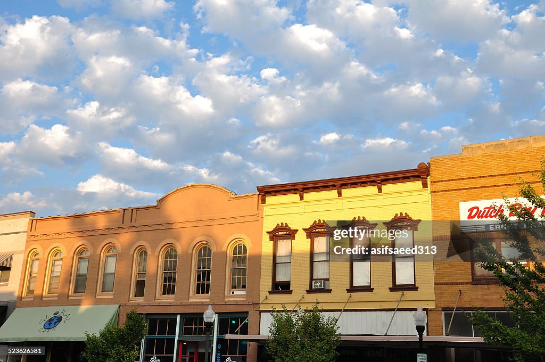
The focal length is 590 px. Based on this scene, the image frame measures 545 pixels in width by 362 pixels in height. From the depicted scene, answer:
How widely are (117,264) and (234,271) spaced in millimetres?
6815

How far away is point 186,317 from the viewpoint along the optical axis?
2736cm

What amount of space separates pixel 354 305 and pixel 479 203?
627cm

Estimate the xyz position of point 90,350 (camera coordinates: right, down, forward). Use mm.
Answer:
(-7468, 6965, 24234)

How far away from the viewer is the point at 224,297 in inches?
1049

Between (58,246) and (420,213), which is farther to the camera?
(58,246)

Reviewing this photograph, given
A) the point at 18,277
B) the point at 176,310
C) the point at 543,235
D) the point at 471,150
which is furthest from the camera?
the point at 18,277

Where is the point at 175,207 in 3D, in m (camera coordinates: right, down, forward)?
(-4.81, 1.31, 29.34)

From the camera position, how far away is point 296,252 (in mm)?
25484

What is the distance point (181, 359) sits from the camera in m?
26.8

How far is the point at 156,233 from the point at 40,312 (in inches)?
305

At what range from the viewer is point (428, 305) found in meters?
22.1

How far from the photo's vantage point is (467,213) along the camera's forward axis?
22453 millimetres

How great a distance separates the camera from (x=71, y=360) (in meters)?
29.4

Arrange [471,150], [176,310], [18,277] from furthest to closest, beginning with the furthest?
[18,277] > [176,310] > [471,150]

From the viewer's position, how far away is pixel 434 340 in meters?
19.5

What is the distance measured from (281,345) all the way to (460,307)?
6686 millimetres

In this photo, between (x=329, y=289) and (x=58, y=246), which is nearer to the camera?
(x=329, y=289)

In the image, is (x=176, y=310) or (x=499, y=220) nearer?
(x=499, y=220)

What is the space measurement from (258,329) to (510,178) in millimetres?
11894

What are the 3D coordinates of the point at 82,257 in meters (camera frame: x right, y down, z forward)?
(-10.10, 4.09, 31.39)

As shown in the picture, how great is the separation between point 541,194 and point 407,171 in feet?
16.5

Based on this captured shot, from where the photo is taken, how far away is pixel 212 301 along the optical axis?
26.7 m
